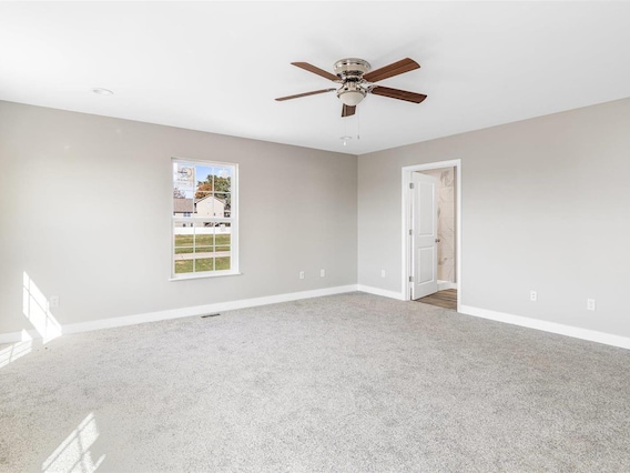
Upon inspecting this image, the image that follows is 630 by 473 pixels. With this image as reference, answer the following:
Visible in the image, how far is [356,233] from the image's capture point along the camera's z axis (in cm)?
635

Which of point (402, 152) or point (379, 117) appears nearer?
point (379, 117)

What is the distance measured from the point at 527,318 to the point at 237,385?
11.2ft

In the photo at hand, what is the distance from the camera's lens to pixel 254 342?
3628 millimetres

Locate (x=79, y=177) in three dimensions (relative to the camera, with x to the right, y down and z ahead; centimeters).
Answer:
(-262, -66, 402)

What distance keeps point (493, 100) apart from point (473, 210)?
5.13 feet

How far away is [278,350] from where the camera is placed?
3394mm

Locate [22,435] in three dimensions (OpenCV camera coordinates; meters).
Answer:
(-1.68, 1.15, 2.09)

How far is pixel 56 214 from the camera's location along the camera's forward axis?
3.91 meters

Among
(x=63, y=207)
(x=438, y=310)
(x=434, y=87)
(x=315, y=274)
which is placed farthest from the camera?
(x=315, y=274)

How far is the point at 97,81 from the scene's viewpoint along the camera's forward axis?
124 inches

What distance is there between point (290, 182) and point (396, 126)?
1930 millimetres

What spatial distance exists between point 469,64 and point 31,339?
496cm

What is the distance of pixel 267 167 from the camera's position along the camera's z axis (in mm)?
5324

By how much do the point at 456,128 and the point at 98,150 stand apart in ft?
14.2

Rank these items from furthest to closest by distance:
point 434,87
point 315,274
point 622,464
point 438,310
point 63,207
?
point 315,274
point 438,310
point 63,207
point 434,87
point 622,464

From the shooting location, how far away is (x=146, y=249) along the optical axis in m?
4.41

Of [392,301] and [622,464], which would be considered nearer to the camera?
[622,464]

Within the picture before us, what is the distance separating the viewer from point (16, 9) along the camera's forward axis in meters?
2.12

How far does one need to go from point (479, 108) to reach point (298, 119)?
2.02m

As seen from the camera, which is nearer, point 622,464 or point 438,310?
point 622,464

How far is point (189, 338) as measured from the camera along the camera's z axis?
3.79 meters

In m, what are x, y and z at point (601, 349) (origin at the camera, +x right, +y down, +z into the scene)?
(2.80, 1.10, 3.27)
